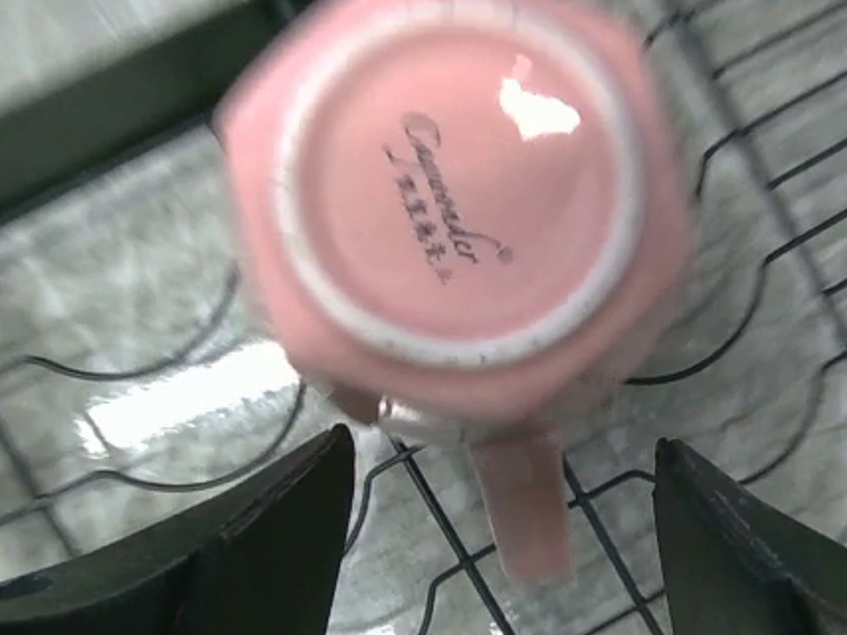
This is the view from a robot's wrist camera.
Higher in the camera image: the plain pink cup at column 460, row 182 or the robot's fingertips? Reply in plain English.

The plain pink cup at column 460, row 182 is higher in the camera image.

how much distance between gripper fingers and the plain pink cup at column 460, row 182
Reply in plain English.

The straight-line distance between the gripper tips and the plain pink cup at column 460, row 182 is 64 millimetres.

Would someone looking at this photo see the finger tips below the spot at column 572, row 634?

No.

